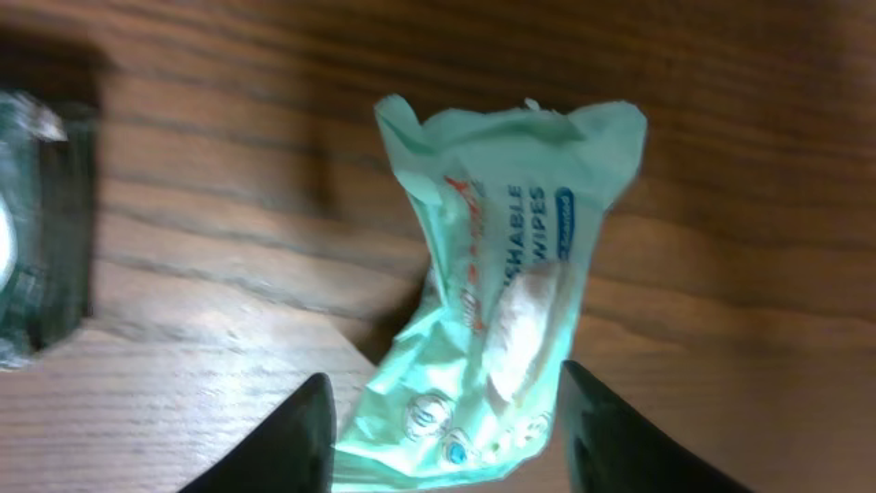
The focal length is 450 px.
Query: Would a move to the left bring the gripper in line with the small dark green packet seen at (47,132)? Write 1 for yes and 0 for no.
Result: 1
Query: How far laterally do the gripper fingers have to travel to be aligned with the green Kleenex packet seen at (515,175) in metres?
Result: 0.019 m to the right
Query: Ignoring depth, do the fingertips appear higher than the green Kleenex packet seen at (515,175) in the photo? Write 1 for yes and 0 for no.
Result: 0
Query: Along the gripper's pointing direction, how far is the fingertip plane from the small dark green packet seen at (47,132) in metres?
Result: 0.022 m
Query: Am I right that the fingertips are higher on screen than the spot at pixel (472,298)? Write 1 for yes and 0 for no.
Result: 0
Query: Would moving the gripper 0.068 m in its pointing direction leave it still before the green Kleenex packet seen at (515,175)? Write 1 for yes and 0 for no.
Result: 0
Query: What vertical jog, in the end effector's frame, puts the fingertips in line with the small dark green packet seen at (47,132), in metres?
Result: 0.054 m up
